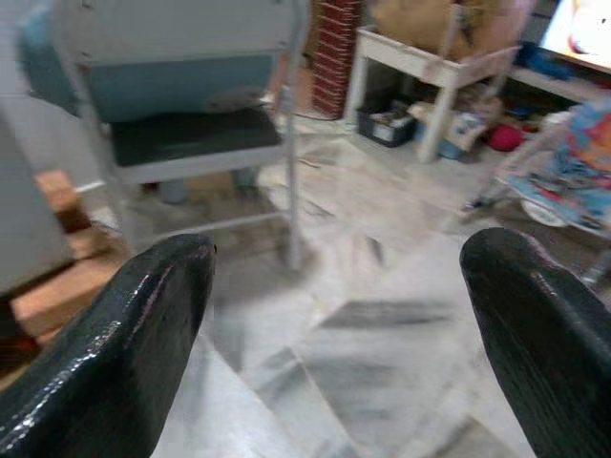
Question: Say how far the spot at (192, 125) is from pixel (416, 369). Round it. Tell me briefly.
Answer: ~76 centimetres

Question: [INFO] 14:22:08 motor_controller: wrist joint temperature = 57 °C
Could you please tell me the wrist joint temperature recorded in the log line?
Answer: The log line records a wrist joint temperature of 57 °C.

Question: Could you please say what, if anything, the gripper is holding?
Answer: Nothing; the gripper is empty.

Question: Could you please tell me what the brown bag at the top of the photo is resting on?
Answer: A white table or stand

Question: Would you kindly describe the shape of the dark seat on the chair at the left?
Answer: The dark seat looks flat and roughly rectangular.

